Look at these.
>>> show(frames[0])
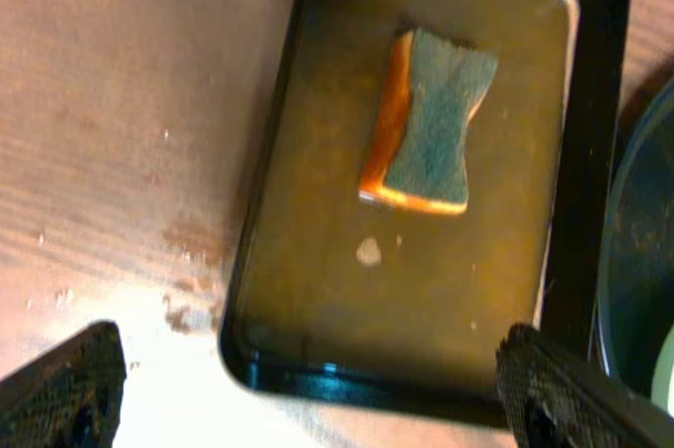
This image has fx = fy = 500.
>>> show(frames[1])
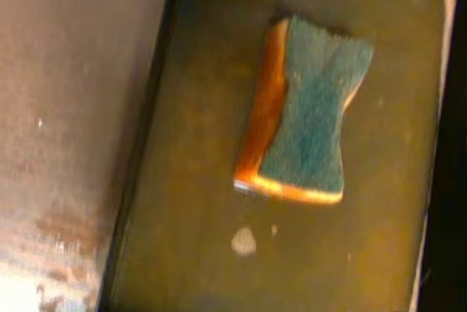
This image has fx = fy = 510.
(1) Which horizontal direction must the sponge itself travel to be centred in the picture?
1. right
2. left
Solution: 2
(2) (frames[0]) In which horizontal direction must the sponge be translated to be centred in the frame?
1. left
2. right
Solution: 1
